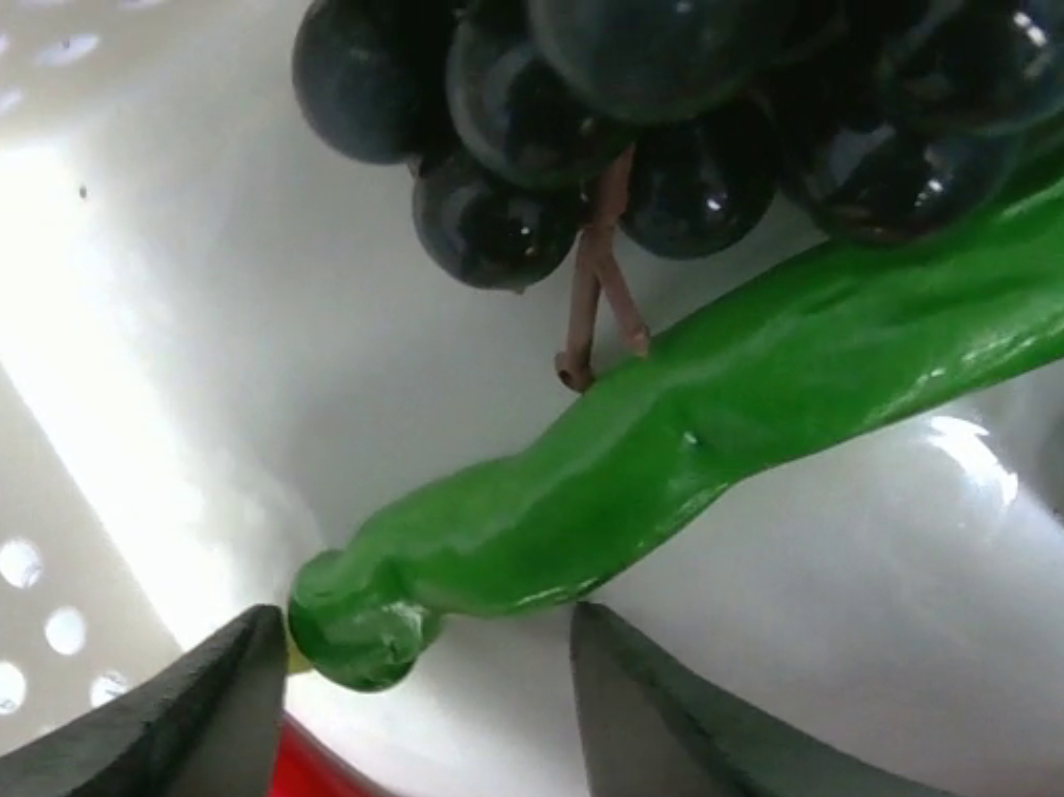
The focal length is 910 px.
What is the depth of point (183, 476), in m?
0.16
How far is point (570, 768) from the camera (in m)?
0.16
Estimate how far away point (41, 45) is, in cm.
11.8
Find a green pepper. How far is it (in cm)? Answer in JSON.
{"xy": [861, 335], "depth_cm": 8.8}
